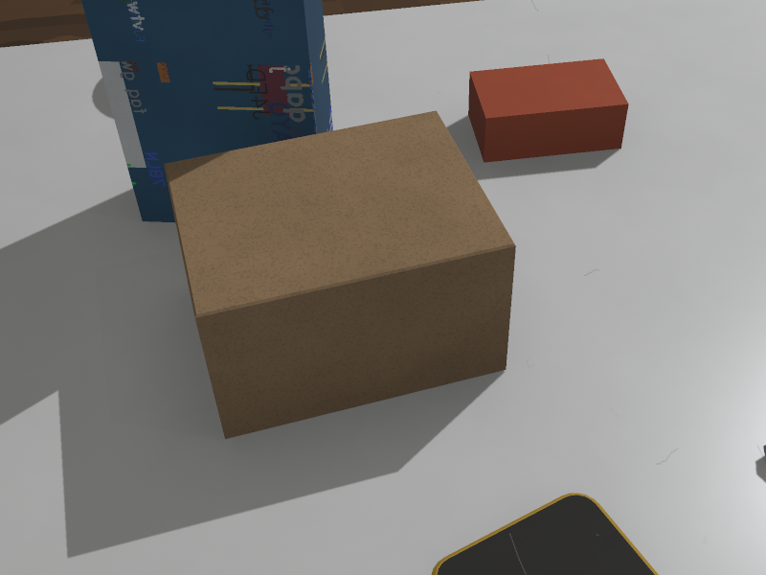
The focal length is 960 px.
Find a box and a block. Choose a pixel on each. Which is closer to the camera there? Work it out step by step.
Box: pixel (341, 269), depth: about 34.1 cm
Block: pixel (546, 110), depth: about 48.1 cm
Depths: 34.1 < 48.1
Answer: box
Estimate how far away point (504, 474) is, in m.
0.359
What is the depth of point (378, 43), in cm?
58.7
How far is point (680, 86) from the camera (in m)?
0.541
